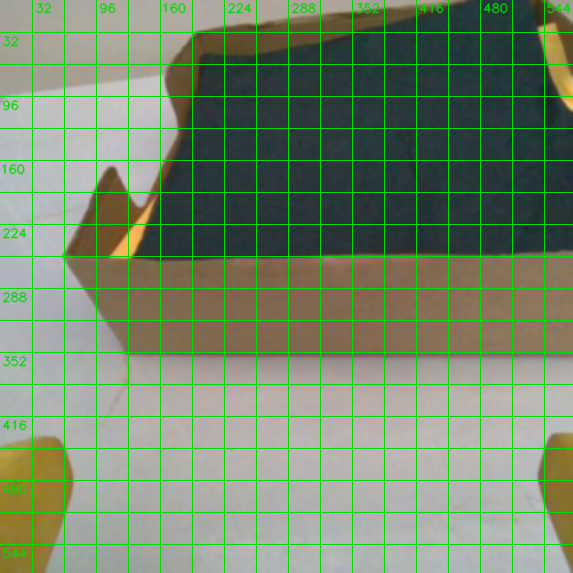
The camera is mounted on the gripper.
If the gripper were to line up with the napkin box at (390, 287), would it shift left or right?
right

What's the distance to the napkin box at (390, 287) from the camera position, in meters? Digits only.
0.151

